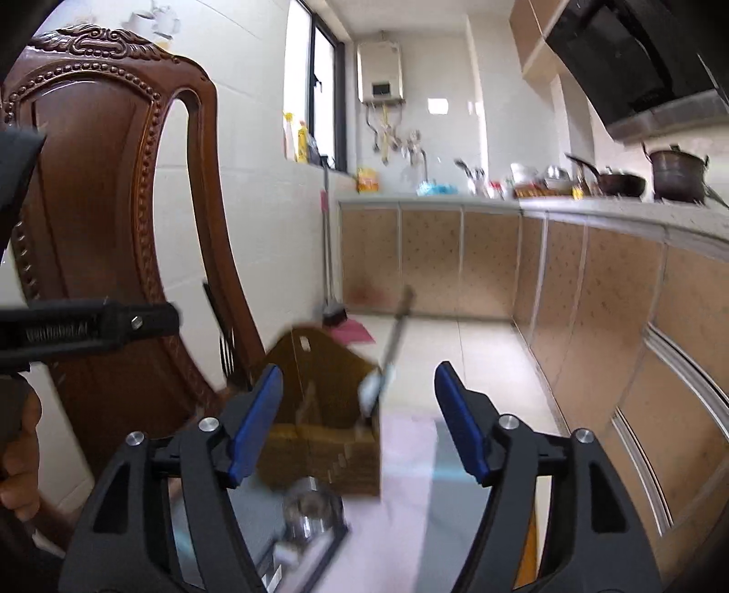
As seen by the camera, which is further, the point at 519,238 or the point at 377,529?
the point at 519,238

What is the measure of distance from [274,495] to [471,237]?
1.754m

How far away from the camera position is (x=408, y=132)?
2.042 metres

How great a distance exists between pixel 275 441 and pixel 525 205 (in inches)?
68.93

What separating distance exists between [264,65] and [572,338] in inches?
65.46

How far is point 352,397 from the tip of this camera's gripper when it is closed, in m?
0.181

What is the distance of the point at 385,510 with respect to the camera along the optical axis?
0.256 m

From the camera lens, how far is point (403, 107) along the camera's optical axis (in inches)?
77.49

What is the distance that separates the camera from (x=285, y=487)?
0.278m

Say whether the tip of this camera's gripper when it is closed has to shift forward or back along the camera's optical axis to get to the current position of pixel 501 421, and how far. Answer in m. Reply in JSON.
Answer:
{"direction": "back", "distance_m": 0.054}

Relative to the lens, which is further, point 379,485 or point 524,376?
point 524,376

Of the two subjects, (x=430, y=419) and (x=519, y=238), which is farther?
(x=519, y=238)

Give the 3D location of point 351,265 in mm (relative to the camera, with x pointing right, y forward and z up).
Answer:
(-82, 1984, 215)

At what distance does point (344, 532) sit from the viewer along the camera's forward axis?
0.751ft

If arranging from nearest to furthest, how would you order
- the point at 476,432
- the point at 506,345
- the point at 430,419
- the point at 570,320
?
the point at 476,432 < the point at 430,419 < the point at 570,320 < the point at 506,345

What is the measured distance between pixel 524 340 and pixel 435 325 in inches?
23.92

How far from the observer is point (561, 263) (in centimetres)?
100.2

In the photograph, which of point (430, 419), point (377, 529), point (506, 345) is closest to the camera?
point (377, 529)

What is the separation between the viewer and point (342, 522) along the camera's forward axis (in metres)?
0.238

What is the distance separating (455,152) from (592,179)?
113.1 cm

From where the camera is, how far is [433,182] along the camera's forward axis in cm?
212.2

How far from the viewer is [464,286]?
1811 mm

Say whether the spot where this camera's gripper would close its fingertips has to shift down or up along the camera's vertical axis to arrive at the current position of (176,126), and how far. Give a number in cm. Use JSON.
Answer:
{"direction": "up", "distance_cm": 49.7}

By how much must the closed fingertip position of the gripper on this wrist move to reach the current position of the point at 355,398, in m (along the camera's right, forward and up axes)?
(-0.010, 0.165, -0.077)

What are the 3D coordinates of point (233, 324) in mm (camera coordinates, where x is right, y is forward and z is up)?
(-176, 348, -39)

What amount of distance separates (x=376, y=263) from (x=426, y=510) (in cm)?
174.5

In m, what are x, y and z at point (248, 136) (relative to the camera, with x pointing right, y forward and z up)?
(-0.423, 0.845, 0.582)
